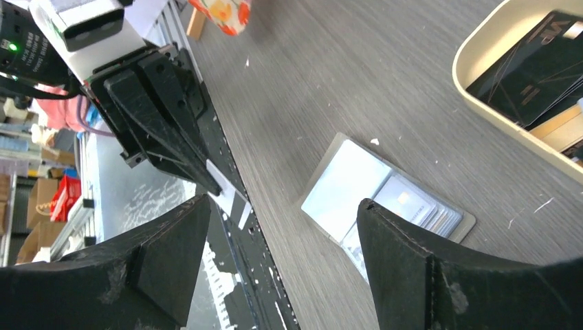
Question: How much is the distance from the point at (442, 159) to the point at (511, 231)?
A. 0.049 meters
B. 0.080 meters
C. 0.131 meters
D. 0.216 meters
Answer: B

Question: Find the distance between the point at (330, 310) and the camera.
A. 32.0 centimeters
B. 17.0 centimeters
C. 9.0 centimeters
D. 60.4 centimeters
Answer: A

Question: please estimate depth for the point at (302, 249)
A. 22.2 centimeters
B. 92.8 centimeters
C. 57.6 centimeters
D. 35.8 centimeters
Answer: D

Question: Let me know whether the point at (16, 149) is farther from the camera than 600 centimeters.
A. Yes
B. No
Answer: B

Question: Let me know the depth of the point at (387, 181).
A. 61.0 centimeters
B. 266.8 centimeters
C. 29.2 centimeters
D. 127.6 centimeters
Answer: C

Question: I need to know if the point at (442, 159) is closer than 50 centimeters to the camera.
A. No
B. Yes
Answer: B

